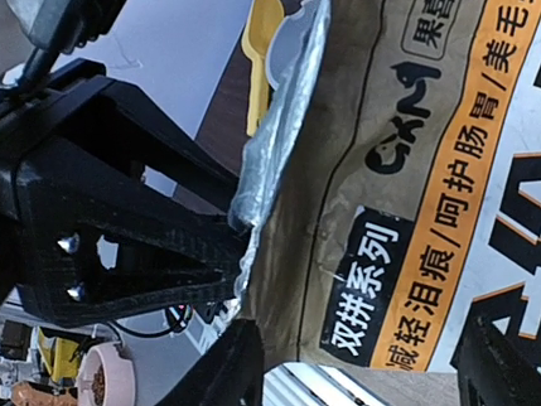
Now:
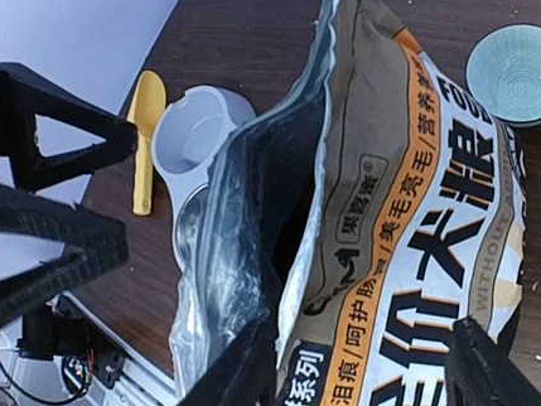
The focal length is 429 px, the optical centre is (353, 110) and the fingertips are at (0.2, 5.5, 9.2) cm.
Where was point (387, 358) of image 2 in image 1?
[501, 254]
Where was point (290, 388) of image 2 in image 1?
[348, 274]
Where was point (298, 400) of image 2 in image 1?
[358, 293]
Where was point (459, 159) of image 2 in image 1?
out of view
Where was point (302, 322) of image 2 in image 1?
[368, 180]
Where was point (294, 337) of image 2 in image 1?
[355, 200]
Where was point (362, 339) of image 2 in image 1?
[462, 218]
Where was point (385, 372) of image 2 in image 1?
[496, 275]
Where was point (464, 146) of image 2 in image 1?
out of view
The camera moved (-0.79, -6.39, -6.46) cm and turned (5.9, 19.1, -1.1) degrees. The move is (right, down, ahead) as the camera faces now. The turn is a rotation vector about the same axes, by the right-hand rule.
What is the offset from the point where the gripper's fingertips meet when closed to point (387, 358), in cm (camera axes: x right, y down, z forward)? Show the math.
In image 1: (501, 254)
Lens distortion: too large to triangulate
Depth ≈ 17.5 cm
Right of the camera ≈ 1.6 cm
Down from the camera ≈ 11.5 cm
Offset = (right, down, depth) - fingertips = (1.6, 11.5, 17.5) - (0.2, 5.5, 9.2) = (1.4, 6.0, 8.3) cm
Between the fingers? no
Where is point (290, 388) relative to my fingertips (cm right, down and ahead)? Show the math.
In image 1: (348, 274)
Lens distortion: too large to triangulate
Depth ≈ 15.7 cm
Right of the camera ≈ -2.7 cm
Down from the camera ≈ 12.1 cm
Offset = (right, down, depth) - fingertips = (-2.7, 12.1, 15.7) - (0.2, 5.5, 9.2) = (-2.9, 6.6, 6.5) cm
Between the fingers? no
